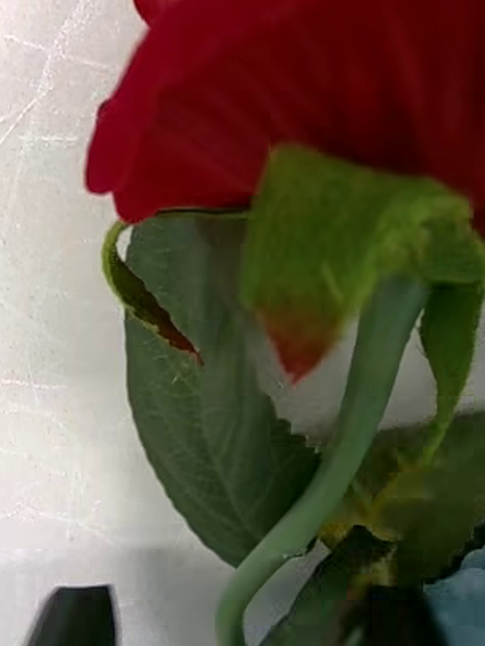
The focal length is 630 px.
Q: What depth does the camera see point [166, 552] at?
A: 12.2 cm
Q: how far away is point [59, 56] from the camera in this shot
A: 9.4 cm
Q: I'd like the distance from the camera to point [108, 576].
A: 12.4 cm
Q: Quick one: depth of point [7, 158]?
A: 9.9 cm
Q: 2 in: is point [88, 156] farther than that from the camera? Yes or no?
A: yes
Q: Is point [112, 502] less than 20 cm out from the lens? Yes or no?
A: yes
